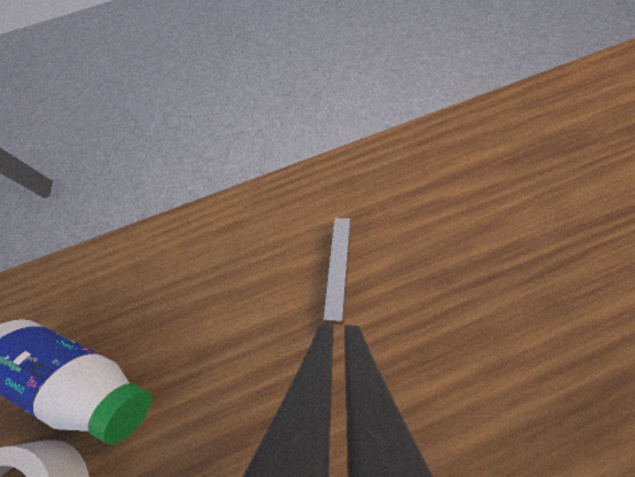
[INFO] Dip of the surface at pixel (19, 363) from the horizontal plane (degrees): 10
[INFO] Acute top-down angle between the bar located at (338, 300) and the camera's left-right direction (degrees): 83
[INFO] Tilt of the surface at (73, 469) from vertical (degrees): 0
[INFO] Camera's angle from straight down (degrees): 30
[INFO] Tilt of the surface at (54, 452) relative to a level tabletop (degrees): 90
